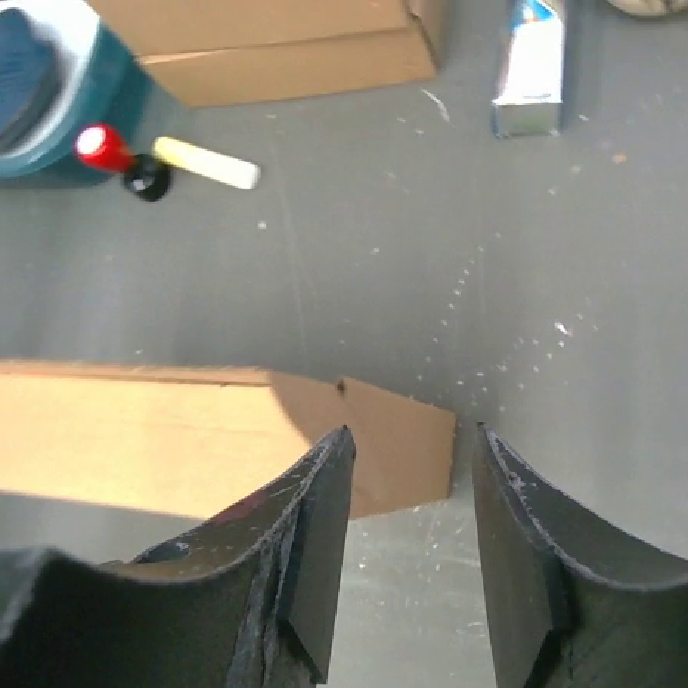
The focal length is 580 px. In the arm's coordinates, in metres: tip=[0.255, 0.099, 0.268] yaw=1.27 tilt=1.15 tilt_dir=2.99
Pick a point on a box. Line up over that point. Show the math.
Box: at (235, 50)
Where the gripper would land: (535, 482)
Gap right in the image ≈ -0.219 m
Gap up in the image ≈ 0.346 m
Image right, in the arm's axes = (cos(yaw), sin(yaw)) = (cos(1.27), sin(1.27)) = (0.296, 0.955)
Image up, in the arm's axes = (-sin(yaw), cos(yaw)) = (-0.955, 0.296)
Move = gap right * image right + gap up * image up = -0.219 * (0.296, 0.955) + 0.346 * (-0.955, 0.296) = (-0.395, -0.107) m
Goal = tip + move = (0.255, 0.099) + (-0.395, -0.107) = (-0.140, -0.008) m
Length of the move = sqrt((-0.395)^2 + (-0.107)^2) = 0.409 m
Already lined up (within 0.02 m)? 0.409 >= 0.02, so no
